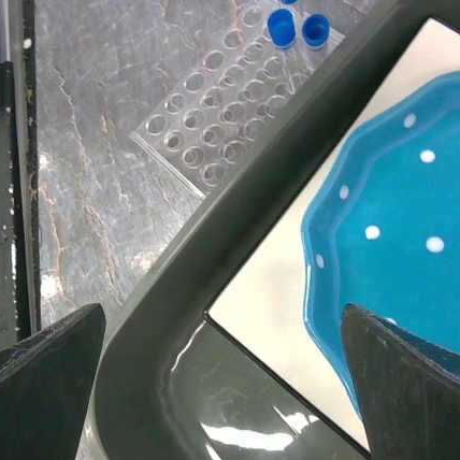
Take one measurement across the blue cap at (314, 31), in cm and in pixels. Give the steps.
Actual size ≈ 1.3 cm
Edge pixels: (302, 31), (329, 31)
Size in the image = 329 - 302 = 27 px
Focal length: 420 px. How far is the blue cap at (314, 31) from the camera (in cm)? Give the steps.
Depth = focal length × actual size / size in the image = 420 × 1.3 / 27 = 20.2 cm
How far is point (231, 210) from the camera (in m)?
0.233
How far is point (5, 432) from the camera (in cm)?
8.4
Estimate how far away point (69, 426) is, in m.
0.117
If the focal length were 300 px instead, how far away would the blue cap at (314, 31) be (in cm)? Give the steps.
Depth = focal length × actual size / size in the image = 300 × 1.3 / 27 = 14.4 cm
